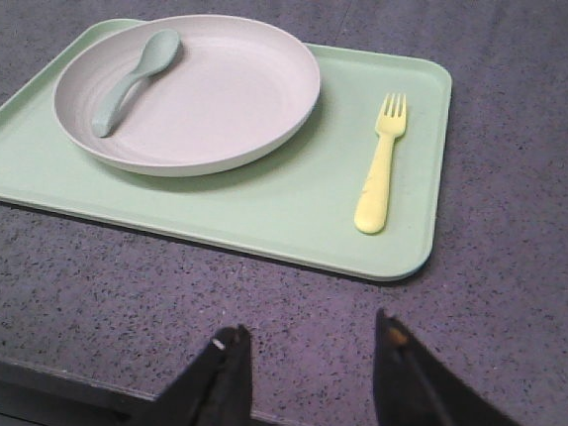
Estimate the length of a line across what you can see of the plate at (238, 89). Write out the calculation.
Physical span ≈ 22.1 cm
Edge pixels: (53, 95), (318, 95)
Apparent span = 318 - 53 = 265 px
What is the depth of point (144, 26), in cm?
48.1
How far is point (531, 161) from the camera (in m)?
0.396
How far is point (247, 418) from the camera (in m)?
0.110
